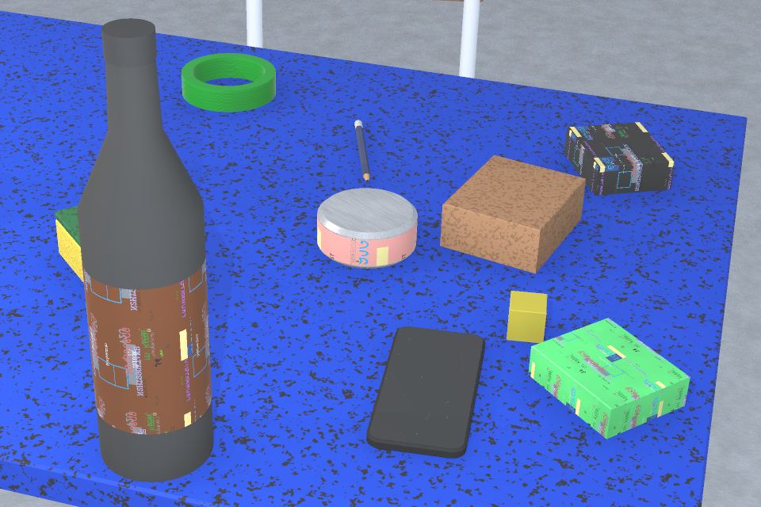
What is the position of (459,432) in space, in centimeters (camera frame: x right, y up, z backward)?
(5.4, -12.3, -91.7)

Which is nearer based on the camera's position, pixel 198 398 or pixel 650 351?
pixel 198 398

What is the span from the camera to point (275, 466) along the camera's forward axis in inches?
35.10

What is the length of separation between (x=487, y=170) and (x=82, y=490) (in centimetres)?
47.5

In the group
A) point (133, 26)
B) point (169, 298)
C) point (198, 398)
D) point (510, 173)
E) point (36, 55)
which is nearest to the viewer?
point (133, 26)

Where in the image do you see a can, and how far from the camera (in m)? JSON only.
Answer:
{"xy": [367, 228], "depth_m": 1.099}

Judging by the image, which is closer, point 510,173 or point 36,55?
point 510,173

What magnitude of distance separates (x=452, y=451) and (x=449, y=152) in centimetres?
46.5

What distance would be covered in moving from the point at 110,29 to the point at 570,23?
11.617 feet

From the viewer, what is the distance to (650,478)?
35.20 inches

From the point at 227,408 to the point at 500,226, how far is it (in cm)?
29.5

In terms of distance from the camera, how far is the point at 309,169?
4.142 feet

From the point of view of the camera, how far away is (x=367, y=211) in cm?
112.3

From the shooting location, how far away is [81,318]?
1.035 meters

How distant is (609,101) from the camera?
141.9 cm

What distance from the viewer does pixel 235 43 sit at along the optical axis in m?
3.935

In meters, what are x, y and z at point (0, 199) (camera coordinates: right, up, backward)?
(-0.340, 0.049, -1.193)

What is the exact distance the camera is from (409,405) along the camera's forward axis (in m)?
0.941
